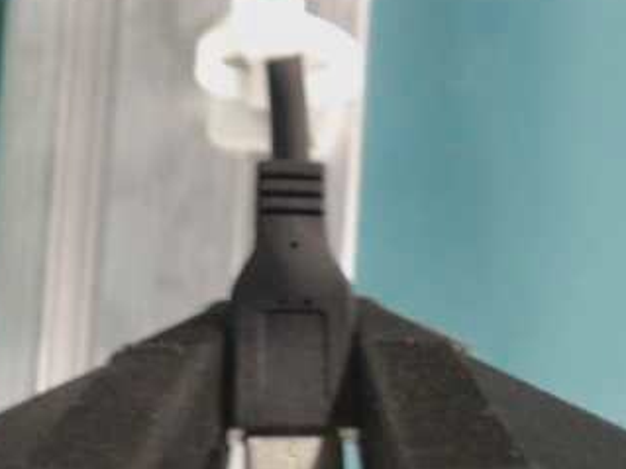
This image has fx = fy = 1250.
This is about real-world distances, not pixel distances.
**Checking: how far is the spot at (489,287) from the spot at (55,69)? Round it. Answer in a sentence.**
The direct distance between the spot at (489,287) and the spot at (55,69) works out to 9 cm.

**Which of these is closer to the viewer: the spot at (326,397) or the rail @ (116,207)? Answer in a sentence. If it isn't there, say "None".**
Measured from the camera, the closer of the spot at (326,397) and the rail @ (116,207) is the spot at (326,397).

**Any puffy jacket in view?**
Nope

